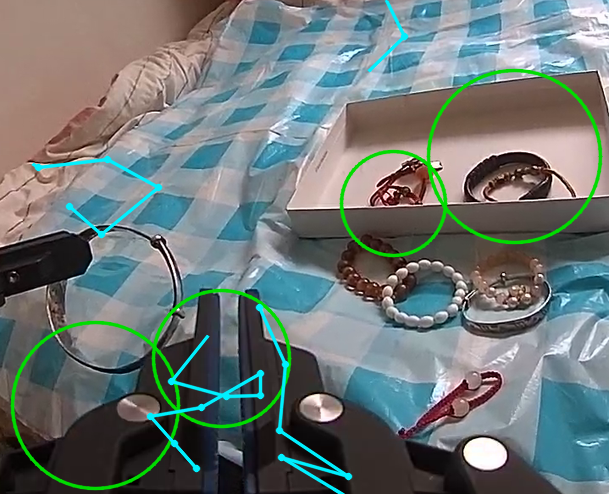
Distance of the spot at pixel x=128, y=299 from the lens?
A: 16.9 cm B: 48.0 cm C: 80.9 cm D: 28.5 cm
B
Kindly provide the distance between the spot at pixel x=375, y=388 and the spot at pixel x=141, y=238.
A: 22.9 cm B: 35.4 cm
B
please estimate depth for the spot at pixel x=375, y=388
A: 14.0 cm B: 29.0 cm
B
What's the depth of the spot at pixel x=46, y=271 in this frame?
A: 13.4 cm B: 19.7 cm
B
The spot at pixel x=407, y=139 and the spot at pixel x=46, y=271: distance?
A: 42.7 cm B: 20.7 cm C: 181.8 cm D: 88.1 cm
A
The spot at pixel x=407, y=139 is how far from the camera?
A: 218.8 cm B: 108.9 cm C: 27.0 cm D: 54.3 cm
D
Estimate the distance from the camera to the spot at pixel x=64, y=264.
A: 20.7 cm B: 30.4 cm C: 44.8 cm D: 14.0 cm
A
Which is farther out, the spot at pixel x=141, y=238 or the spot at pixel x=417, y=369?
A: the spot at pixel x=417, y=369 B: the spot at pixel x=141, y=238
B
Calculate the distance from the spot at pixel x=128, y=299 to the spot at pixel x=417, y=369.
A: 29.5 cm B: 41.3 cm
A
